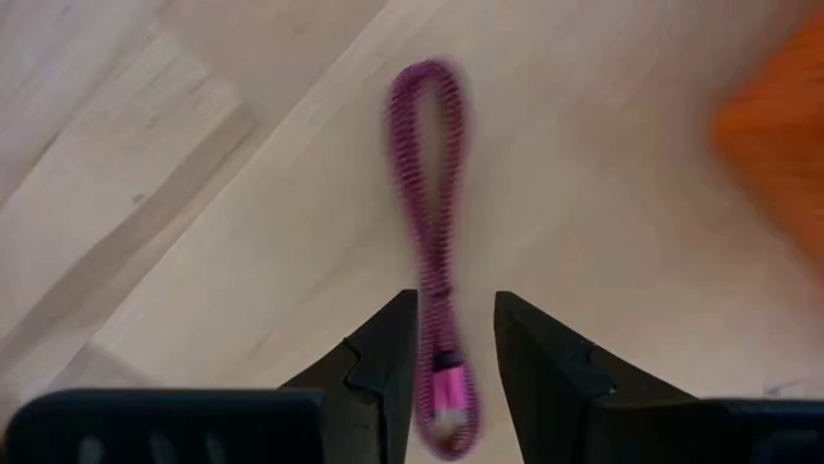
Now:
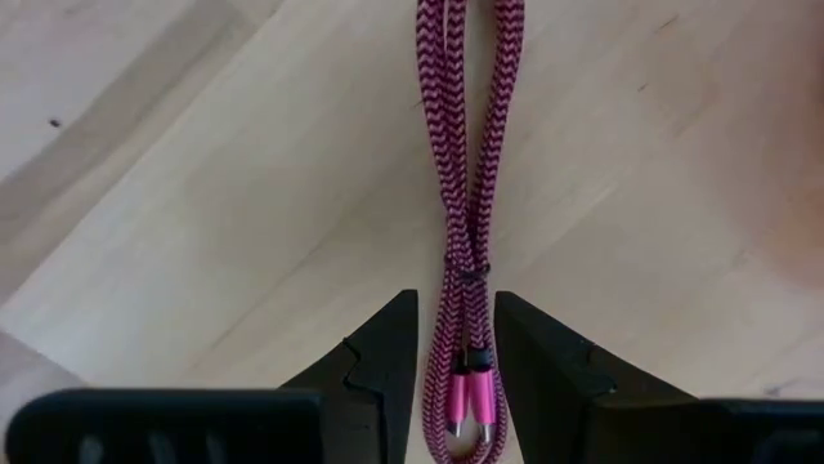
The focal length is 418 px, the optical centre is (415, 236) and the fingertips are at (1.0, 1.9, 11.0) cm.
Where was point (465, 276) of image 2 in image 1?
[440, 293]
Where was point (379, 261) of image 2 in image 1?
[375, 283]
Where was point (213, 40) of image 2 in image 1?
[243, 139]
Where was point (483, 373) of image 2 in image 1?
[452, 369]
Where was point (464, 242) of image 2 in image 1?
[436, 269]
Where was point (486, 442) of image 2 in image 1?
[464, 424]
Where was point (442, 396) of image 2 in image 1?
[424, 390]
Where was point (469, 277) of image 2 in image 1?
[442, 294]
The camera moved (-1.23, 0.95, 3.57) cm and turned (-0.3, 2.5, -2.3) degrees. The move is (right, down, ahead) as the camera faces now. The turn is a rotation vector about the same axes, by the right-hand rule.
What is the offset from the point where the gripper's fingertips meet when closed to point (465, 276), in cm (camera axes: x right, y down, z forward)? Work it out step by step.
Same point in image 1: (440, 293)
Lens distortion: small
Corrected for the turn = (440, 293) rotated by (0.3, -2.5, 2.3) degrees = (419, 291)
Disparity in x = 419 - 465 = -46 px
Pixels from centre = 419 - 415 = 4 px
Depth = (focal length * move right - pixels from centre * move ahead) / disparity = (418 * (-1.23) - 4 * 3.57) / (-46) = (-514.14 - 14.28) / (-46) = -528.42 / (-46) = 11.5 cm
Right of the camera = (x - centre x) * depth / focal length = (465 - 415) * 11.5 / 418 = 1.4 cm
Down from the camera = (y - centre y) * depth / focal length = (276 - 236) * 11.5 / 418 = 1.1 cm
Offset = (right, down, depth) - fingertips = (1.4, 1.1, 11.5) - (1.0, 1.9, 11.0) = (0.4, -0.8, 0.5) cm
Between the fingers? maybe
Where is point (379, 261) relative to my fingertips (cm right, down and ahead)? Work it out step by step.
Same point in image 1: (375, 283)
Lens distortion: small
Corrected for the turn = (375, 283) rotated by (0.3, -2.5, 2.3) degrees = (355, 279)
Disparity in x = 355 - 379 = -24 px
Pixels from centre = 355 - 415 = -60 px
Depth = (focal length * move right - pixels from centre * move ahead) / disparity = (418 * (-1.23) - (-60) * 3.57) / (-24) = (-514.14 - (-214.2)) / (-24) = -299.94 / (-24) = 12.5 cm
Right of the camera = (x - centre x) * depth / focal length = (379 - 415) * 12.5 / 418 = -1.1 cm
Down from the camera = (y - centre y) * depth / focal length = (261 - 236) * 12.5 / 418 = 0.7 cm
Offset = (right, down, depth) - fingertips = (-1.1, 0.7, 12.5) - (1.0, 1.9, 11.0) = (-2.1, -1.2, 1.5) cm
Between the fingers? no
